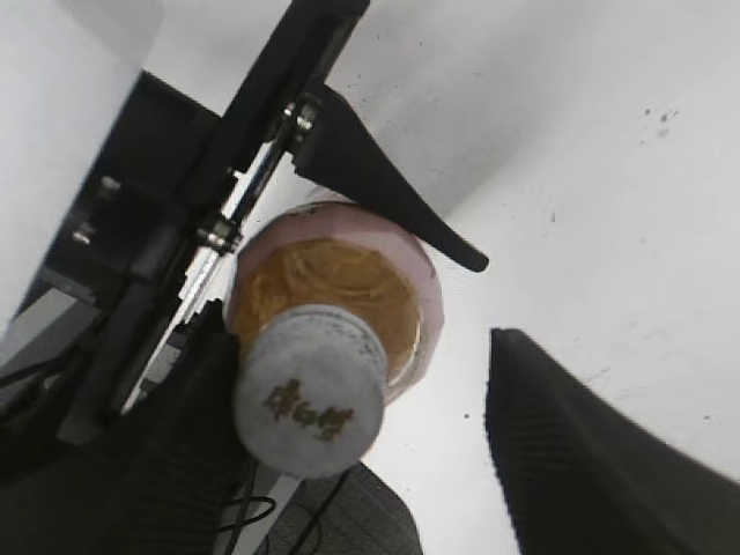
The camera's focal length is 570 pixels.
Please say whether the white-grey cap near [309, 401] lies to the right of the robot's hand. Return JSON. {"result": false}
